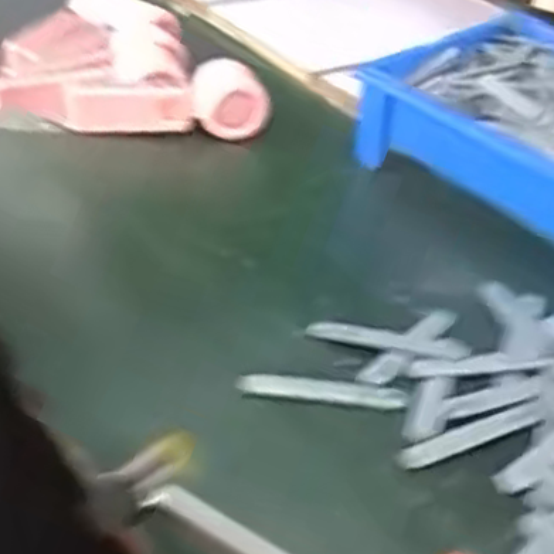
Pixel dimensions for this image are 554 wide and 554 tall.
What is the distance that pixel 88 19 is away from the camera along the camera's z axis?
94.7 centimetres

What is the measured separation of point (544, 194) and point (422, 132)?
118 mm

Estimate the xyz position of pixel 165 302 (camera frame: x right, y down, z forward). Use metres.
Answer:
(-0.074, 0.017, 0.654)

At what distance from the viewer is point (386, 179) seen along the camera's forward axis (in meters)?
0.797

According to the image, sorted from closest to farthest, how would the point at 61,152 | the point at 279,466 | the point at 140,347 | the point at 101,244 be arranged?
the point at 279,466
the point at 140,347
the point at 101,244
the point at 61,152

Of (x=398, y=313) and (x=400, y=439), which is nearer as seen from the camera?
(x=400, y=439)

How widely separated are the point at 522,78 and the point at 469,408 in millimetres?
321

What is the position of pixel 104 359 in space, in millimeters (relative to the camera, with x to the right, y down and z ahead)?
(-105, 49, 600)

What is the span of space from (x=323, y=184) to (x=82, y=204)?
0.195 m

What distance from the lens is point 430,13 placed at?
1197mm

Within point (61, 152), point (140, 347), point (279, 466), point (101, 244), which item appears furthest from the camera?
point (61, 152)

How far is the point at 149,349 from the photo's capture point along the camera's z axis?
609mm

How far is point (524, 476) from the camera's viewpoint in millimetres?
543

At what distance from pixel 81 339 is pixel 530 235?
0.342m

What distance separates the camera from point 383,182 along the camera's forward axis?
2.605 ft

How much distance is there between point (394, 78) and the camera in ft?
2.597

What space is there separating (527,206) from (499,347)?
0.491 ft

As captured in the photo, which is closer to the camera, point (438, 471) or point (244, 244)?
point (438, 471)

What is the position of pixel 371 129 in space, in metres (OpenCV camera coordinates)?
(0.081, -0.126, 0.824)

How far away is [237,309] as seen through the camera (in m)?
0.650

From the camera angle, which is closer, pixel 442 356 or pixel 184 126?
pixel 442 356

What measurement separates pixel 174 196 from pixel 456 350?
0.270m

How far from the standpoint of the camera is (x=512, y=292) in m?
0.679
